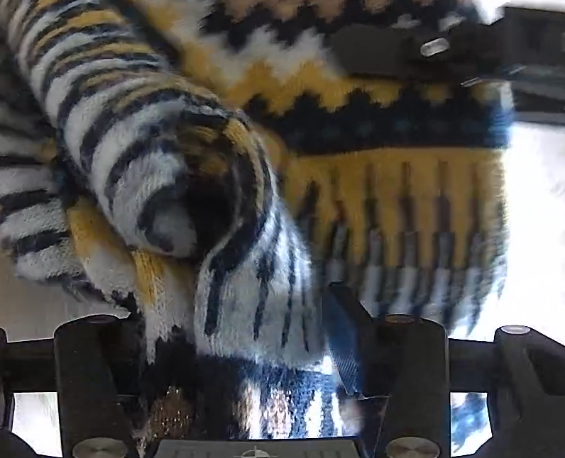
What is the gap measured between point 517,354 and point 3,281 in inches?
5.16

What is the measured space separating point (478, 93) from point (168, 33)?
9.9 centimetres

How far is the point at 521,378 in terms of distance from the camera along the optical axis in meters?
0.08

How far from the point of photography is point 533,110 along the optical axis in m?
0.16

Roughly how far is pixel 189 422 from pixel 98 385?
4.0 centimetres

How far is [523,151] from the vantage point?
37.0cm

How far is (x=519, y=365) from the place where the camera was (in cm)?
8.3

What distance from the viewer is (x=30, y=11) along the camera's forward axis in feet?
0.40

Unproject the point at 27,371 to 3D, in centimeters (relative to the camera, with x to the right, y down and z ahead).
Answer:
(-4.7, 2.8, 8.9)

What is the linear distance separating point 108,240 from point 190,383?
0.127 ft

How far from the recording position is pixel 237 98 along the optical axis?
160 mm

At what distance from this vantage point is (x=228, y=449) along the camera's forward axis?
6.5cm

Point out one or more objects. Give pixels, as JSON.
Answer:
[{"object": "small knitted sweater", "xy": [297, 0]}]

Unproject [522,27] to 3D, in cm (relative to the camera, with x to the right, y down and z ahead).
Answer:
(6.5, -5.2, 12.4)

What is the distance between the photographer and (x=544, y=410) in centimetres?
6.9
